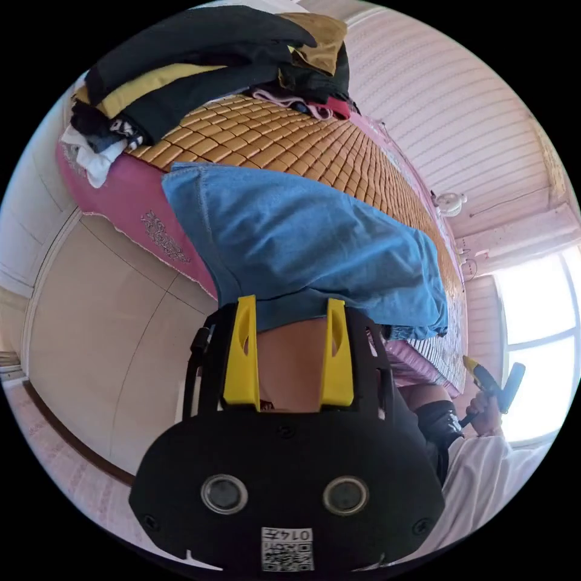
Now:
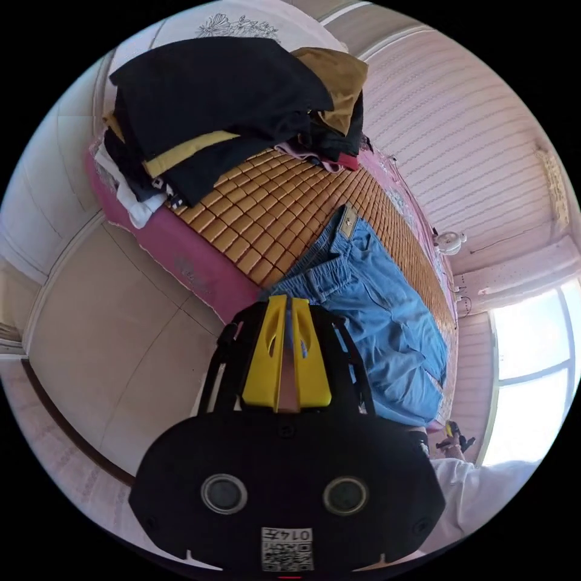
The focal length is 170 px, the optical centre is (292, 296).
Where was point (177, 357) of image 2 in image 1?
[171, 347]
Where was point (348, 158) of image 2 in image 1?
[337, 102]
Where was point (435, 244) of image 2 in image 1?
[435, 205]
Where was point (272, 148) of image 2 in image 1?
[251, 96]
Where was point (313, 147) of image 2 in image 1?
[297, 89]
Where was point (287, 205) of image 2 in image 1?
[274, 139]
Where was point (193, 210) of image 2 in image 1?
[156, 148]
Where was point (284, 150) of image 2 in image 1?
[265, 97]
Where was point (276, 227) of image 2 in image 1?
[261, 157]
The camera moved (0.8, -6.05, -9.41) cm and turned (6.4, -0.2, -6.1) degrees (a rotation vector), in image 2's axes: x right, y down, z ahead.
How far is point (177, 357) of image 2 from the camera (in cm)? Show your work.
In image 1: (171, 347)
Lens distortion: too large to triangulate
Depth by eye: about 65.8 cm
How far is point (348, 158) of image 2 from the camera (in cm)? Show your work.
In image 1: (337, 102)
Lens distortion: too large to triangulate
Depth by eye: about 44.1 cm
